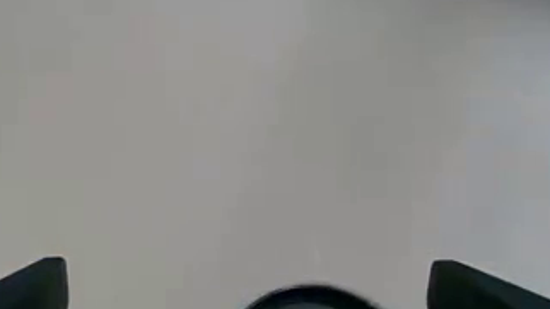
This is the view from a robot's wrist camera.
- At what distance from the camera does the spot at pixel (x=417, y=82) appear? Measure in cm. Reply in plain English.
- In camera coordinates, the spot at pixel (x=417, y=82) has a depth of 40.5 cm.
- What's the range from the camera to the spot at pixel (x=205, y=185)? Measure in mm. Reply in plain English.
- Along the camera's viewing axis, the spot at pixel (x=205, y=185) is 334 mm out.
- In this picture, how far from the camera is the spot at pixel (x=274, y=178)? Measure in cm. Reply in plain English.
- From the viewpoint of this photo, the spot at pixel (x=274, y=178) is 34.6 cm away.
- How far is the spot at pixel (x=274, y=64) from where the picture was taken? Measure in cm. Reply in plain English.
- Relative to the camera, the spot at pixel (x=274, y=64) sits at a depth of 38.8 cm.
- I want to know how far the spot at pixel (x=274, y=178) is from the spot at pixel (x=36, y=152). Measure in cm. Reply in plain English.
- The spot at pixel (x=36, y=152) lies at a distance from the spot at pixel (x=274, y=178) of about 14.7 cm.
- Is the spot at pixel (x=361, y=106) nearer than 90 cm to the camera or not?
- Yes
